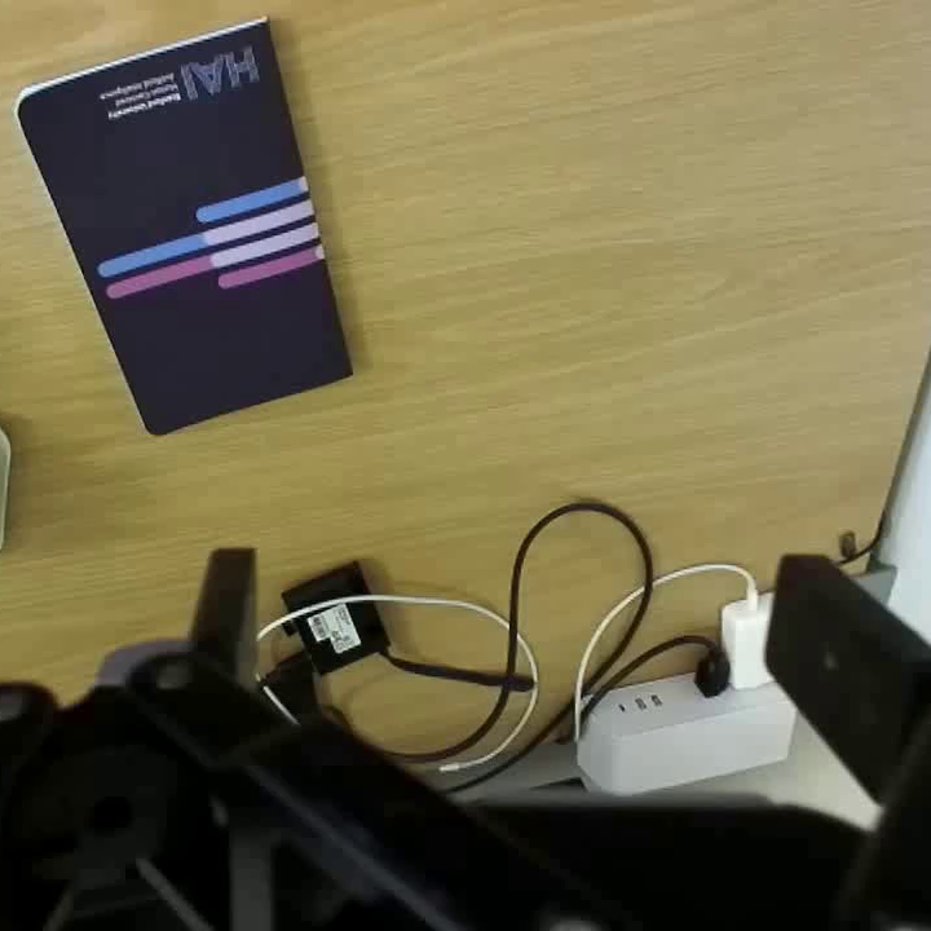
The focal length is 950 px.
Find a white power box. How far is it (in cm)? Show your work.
Pixel: (667, 738)
Edges: (673, 676), (696, 780)
Size in pixels = √((696 - 673)² + (780 - 676)²) = 107 px
Real size ≈ 9.7 cm
Distance from the camera = focal length · real size / size in pixels = 950 · 9.7 / 107 = 86.1 cm
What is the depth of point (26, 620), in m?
0.674
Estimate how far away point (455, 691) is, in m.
0.801
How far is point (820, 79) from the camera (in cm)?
55.2
